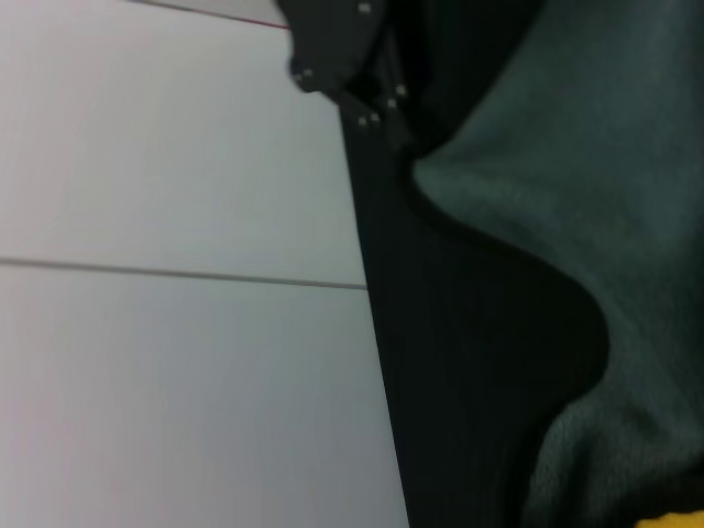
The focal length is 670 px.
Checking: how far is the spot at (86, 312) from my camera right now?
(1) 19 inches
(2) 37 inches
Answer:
1
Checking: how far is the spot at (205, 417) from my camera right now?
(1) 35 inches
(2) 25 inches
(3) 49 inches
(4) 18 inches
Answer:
4
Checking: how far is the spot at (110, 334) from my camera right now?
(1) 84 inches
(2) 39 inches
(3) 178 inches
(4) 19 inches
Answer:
4
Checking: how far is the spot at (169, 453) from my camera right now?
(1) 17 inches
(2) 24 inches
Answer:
1
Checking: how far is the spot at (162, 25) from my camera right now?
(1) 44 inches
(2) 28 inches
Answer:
2
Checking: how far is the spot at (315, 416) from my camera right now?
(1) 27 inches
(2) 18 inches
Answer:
2
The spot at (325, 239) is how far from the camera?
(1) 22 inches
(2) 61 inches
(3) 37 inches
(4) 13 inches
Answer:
1
